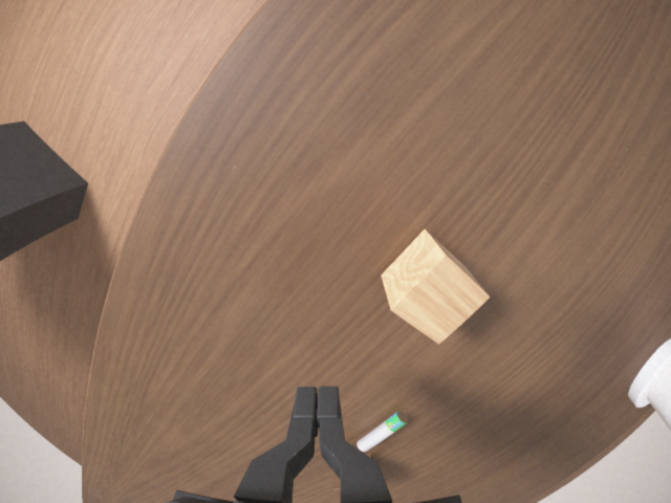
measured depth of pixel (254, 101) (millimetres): 112
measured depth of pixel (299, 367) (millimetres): 166
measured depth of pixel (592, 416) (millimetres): 212
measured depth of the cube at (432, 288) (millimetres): 111
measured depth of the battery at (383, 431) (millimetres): 179
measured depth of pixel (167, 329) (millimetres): 158
